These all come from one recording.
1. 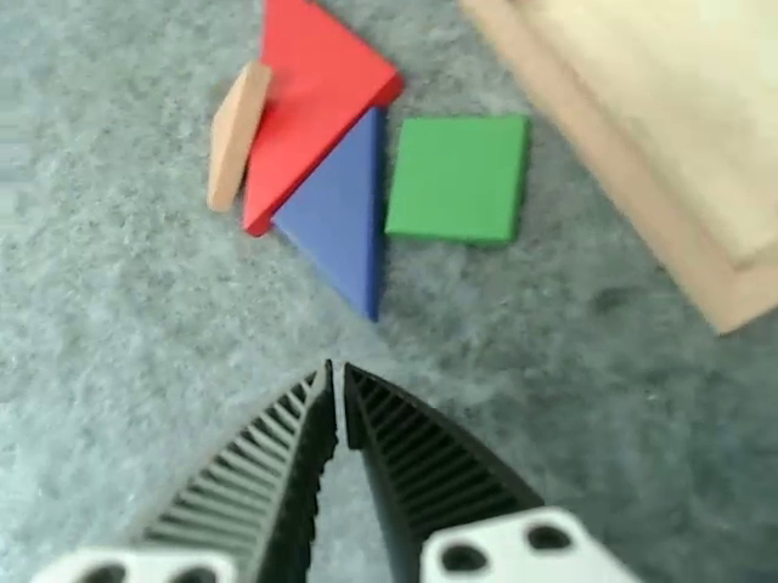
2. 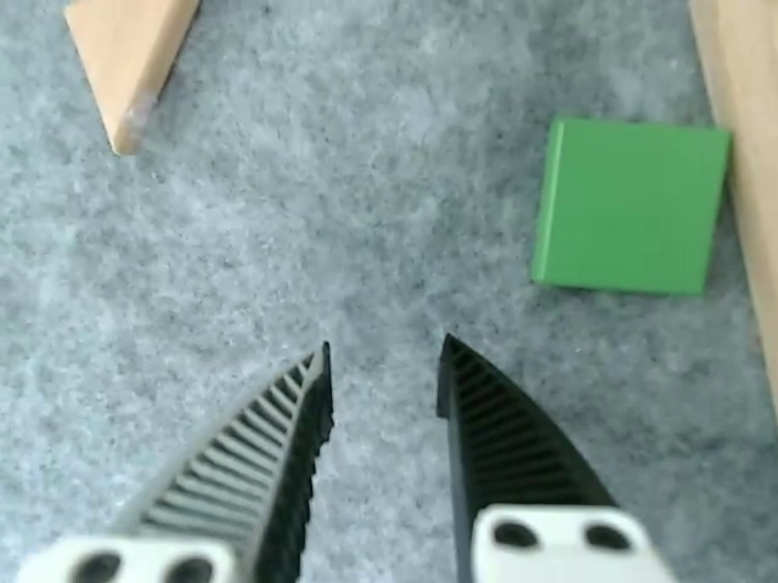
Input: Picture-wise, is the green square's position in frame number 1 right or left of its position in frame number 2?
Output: left
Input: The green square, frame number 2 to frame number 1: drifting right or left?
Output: left
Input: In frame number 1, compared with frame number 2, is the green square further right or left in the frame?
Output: left
